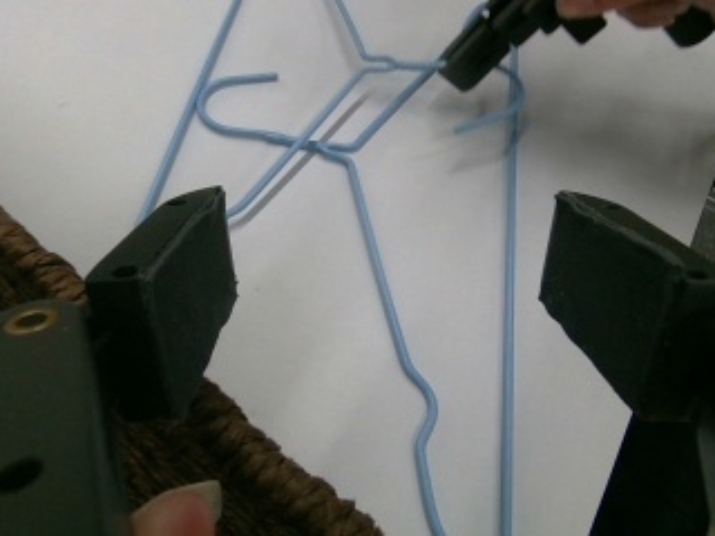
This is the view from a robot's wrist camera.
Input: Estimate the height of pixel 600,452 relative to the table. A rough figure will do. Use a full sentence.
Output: Measured up from the table, pixel 600,452 is at 0 inches.
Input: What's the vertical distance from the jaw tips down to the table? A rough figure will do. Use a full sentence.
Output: To bring its tips level with the table, the hand must descend 5 inches.
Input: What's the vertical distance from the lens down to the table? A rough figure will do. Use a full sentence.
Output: The lens's height over the table is 9 inches.
